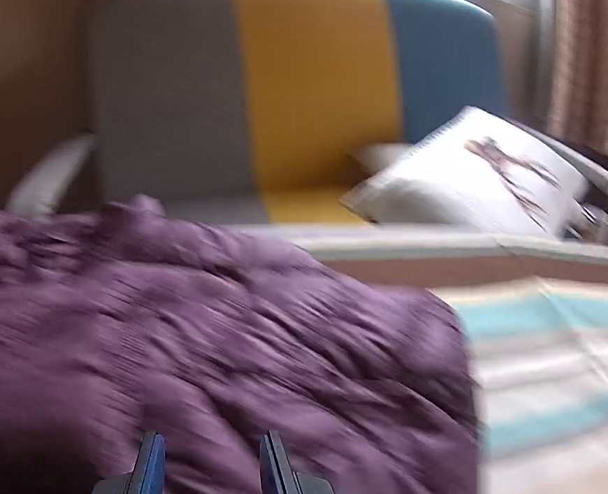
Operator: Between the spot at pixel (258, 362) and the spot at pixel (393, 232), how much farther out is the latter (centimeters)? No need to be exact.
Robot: 21 cm
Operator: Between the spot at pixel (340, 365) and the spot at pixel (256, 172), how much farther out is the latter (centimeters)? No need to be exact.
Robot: 81 cm
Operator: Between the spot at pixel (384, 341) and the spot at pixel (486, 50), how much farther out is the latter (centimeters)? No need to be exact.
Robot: 86 cm
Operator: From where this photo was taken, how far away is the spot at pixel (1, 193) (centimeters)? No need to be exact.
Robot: 121 cm
